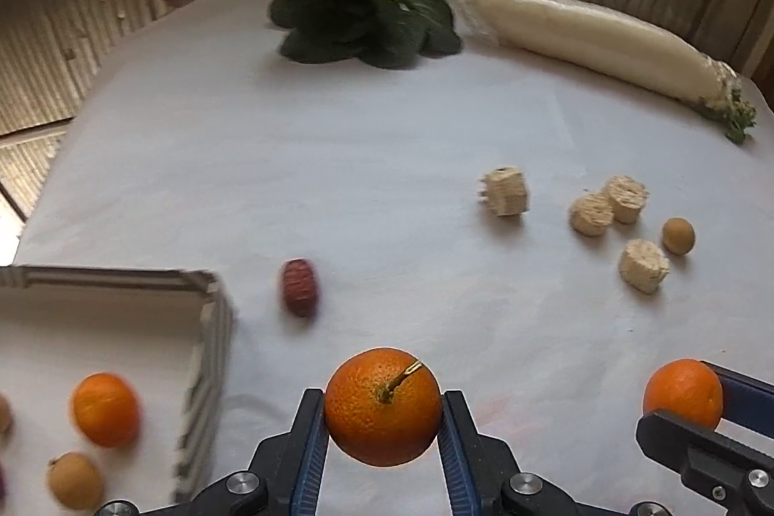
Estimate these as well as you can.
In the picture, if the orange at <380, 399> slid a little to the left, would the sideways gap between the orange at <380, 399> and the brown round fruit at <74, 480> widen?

No.

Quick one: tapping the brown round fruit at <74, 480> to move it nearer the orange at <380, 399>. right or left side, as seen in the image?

Left.

